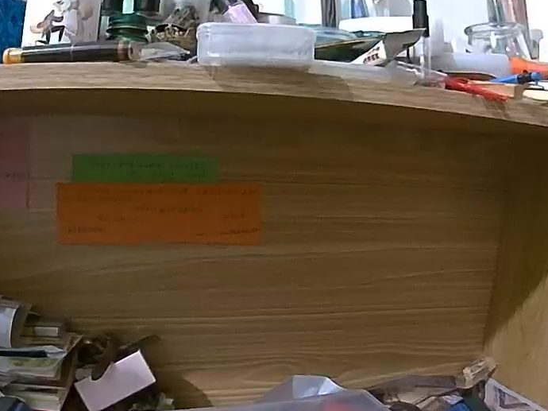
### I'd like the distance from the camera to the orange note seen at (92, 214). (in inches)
18.7 inches

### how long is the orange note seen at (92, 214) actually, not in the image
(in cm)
21.0 centimeters

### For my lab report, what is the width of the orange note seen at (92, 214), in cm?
6.1 centimeters

